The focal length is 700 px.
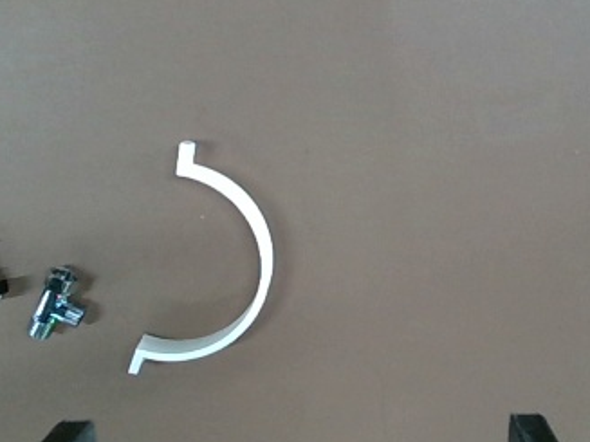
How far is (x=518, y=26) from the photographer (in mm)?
528

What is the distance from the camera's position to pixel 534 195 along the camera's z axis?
55.6 centimetres

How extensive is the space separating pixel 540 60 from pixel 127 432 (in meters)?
0.462

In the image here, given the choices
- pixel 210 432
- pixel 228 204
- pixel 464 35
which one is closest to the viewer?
pixel 464 35

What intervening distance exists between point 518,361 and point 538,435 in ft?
1.572

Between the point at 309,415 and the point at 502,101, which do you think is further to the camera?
the point at 309,415

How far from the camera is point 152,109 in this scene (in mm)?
560

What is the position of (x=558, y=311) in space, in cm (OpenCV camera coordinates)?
(22.0, 7.5, 57.5)

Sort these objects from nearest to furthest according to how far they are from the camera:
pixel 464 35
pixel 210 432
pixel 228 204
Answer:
pixel 464 35
pixel 228 204
pixel 210 432

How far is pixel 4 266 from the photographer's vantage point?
0.595m

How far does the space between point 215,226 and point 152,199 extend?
55mm

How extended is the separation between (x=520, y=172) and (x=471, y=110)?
0.211ft

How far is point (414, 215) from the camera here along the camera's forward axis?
0.565 metres

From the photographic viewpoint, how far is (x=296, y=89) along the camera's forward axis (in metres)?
0.549

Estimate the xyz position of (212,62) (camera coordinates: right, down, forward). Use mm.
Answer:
(-65, -125, 549)

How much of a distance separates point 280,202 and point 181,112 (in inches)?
4.20

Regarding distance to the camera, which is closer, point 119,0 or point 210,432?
point 119,0

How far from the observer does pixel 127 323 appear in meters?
0.600

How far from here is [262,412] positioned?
61.0 cm

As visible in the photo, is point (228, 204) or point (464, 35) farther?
point (228, 204)

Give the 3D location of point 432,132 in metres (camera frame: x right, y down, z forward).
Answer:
(0.110, -0.071, 0.550)

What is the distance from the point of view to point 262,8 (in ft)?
1.764

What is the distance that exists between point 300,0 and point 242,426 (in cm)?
35.8
